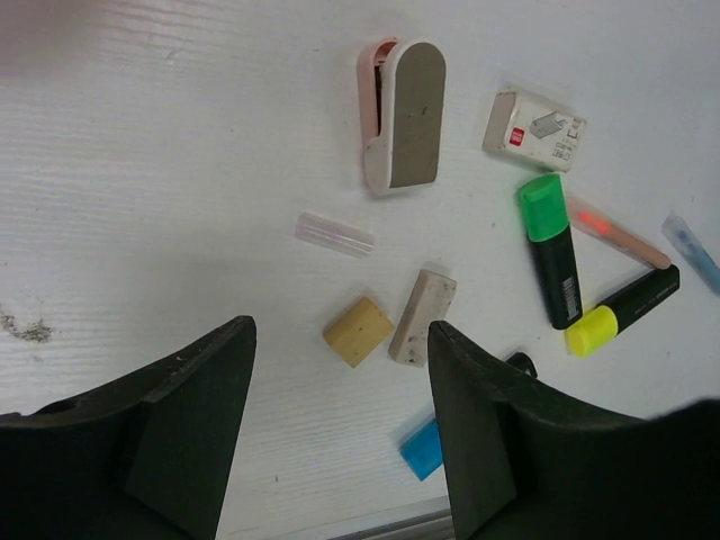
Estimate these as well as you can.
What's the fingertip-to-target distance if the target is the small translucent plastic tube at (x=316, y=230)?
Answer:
That's about 3.1 in.
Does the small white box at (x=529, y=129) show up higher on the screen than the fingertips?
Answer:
Yes.
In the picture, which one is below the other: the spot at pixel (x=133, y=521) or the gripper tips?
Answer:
In the picture, the spot at pixel (x=133, y=521) is below the gripper tips.
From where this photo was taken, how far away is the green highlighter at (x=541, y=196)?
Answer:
9.7 in.
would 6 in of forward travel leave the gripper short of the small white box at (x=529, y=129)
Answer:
no
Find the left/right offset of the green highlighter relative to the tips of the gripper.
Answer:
That's 4.3 in right.
